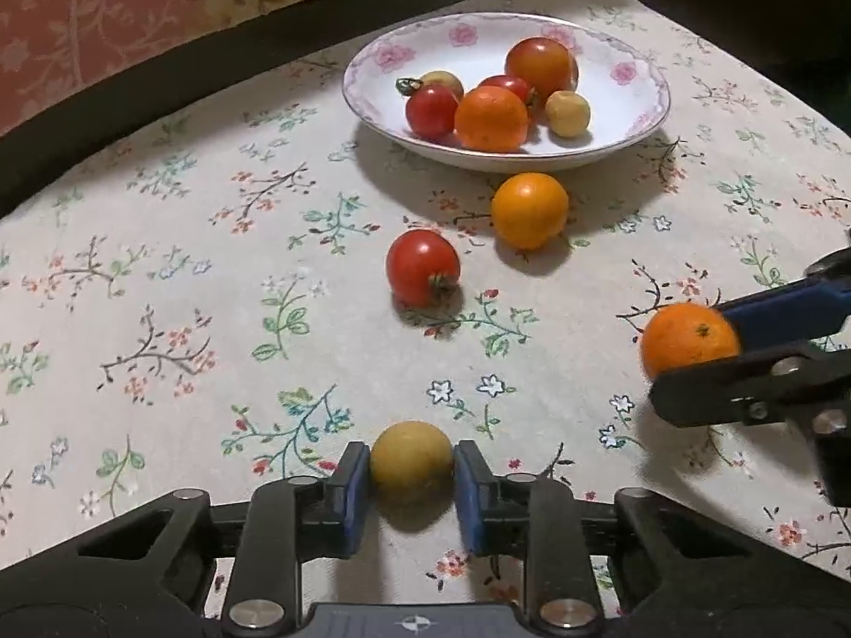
### If this photo were mirrored horizontally, would the small yellow-brown fruit located at [567, 110] appear to the right or left of the red tomato located at [423, 263]?
left

### Using column numbers that increase to the right, is the column of the red tomato located at [423, 263] the smaller number compared with the small yellow-brown fruit located at [567, 110]?
yes

### If rows were numbered upward starting from the bottom edge, which of the small yellow-brown fruit located at [567, 110] or the red tomato located at [423, 263] would be in a lower-numbered row?
the red tomato

### Suppose the rose-patterned plate located at [623, 85] gets nudged to the left in the picture; would it end up more centred?
yes

### Moving the rose-patterned plate located at [623, 85] away from the photo's centre by pulling: which side is the puller on, left or right?
right

